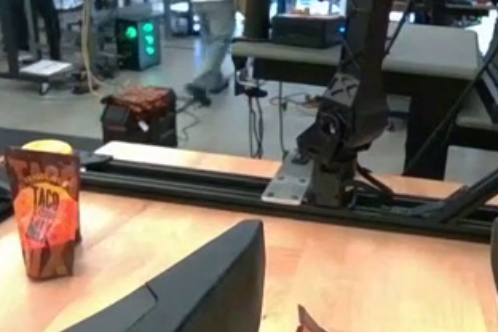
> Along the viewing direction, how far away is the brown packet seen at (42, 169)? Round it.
approx. 49 cm
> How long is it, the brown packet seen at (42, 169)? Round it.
approx. 12 cm
